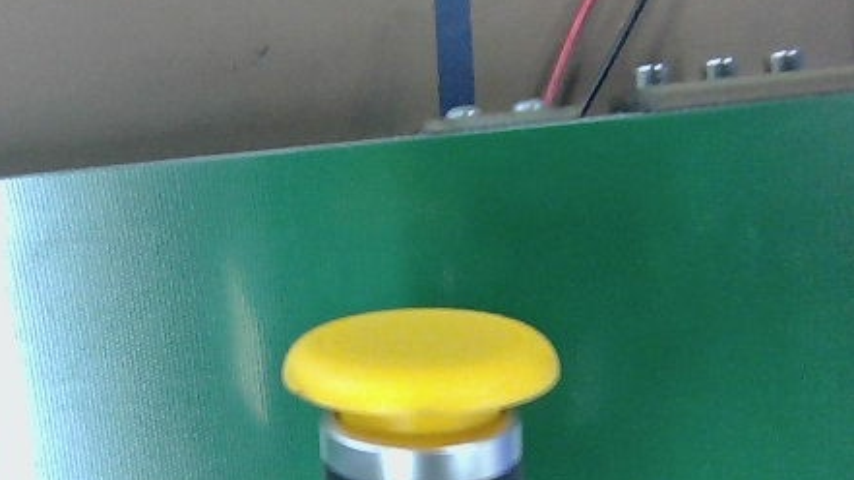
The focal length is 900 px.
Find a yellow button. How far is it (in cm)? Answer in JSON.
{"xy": [413, 378], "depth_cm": 13.7}
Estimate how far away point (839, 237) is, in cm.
19.4
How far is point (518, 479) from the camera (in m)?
0.143
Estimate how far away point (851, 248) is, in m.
0.194
